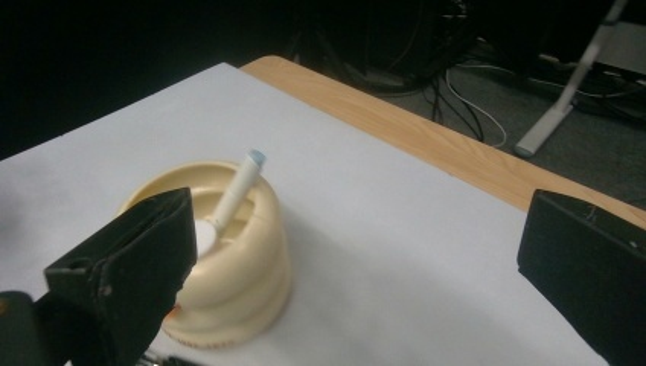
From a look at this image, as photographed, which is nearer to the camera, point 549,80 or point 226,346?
point 226,346

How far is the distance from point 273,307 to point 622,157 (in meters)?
1.573

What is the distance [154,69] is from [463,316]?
54.54 inches

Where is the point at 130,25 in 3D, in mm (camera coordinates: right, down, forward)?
(-670, -548, 1145)

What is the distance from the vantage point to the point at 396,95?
161.2 centimetres

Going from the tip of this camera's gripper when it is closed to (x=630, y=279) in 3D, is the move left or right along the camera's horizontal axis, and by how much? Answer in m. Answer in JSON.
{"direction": "right", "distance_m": 0.048}

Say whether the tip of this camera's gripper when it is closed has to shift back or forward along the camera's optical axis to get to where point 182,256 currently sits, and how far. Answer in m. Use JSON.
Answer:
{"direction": "back", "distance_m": 0.035}

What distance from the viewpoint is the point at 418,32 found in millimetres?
1391

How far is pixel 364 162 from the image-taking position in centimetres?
36.2

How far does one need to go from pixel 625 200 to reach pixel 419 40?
3.149 ft

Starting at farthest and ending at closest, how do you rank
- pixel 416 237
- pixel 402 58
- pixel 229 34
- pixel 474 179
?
pixel 402 58
pixel 229 34
pixel 474 179
pixel 416 237

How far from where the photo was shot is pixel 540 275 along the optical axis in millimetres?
81

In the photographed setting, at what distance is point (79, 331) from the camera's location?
5.6 centimetres

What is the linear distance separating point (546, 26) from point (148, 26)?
59.73 inches

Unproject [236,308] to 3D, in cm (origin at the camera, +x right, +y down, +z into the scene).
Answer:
(-5.0, 7.4, 19.2)

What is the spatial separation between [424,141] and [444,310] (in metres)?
0.226

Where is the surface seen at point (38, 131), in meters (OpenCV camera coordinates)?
(-0.965, -0.172, 1.119)

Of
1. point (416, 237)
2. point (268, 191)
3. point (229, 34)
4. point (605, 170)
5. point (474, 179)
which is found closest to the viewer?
point (268, 191)

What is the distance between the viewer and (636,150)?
1280mm

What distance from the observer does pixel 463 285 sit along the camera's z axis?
10.20 inches

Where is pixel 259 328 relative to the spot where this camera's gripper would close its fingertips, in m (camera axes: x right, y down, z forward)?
(-0.051, 0.093, 0.112)

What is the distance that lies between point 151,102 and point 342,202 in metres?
0.320

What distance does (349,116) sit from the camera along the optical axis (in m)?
0.455

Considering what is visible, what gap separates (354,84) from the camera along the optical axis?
1514 millimetres

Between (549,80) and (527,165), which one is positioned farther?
(549,80)

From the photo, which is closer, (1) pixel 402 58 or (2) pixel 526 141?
(2) pixel 526 141

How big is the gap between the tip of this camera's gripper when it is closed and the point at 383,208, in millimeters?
210
